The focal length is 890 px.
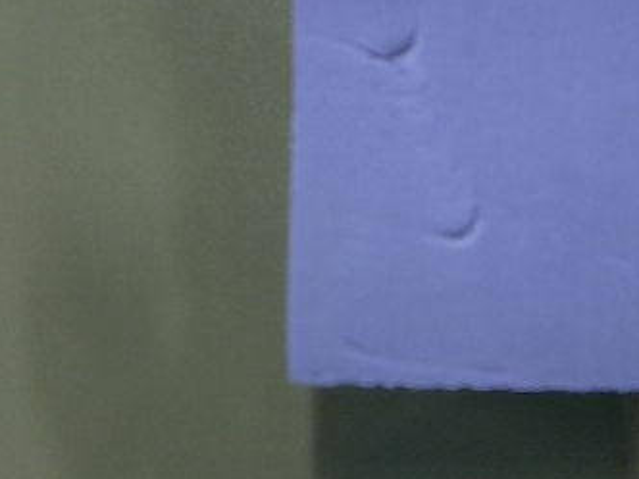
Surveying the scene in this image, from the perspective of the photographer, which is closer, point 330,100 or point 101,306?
point 330,100

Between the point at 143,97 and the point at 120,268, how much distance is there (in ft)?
0.112

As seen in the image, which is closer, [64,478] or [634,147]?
[634,147]

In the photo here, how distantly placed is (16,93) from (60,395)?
6.1 centimetres

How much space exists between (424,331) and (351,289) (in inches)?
0.42

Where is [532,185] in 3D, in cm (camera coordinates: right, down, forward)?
(2.7, -0.7, 11.0)

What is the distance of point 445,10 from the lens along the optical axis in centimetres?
11.1

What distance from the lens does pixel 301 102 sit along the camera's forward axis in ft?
0.373

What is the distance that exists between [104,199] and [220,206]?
0.023 m

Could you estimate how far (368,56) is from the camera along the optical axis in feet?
0.368

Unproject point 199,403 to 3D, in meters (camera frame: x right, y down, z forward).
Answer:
(-0.023, 0.032, 0.180)

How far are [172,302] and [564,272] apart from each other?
9.2 centimetres

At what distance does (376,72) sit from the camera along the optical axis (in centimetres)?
11.2

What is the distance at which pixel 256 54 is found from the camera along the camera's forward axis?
0.175 metres

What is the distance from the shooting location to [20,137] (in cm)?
18.2

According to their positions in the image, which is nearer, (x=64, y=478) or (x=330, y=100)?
(x=330, y=100)

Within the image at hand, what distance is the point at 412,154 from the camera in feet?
0.368

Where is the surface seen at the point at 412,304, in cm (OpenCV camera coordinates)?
(1.2, 0.8, 11.3)

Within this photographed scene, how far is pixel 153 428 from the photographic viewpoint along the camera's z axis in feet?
0.596

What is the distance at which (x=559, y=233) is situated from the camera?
0.110m
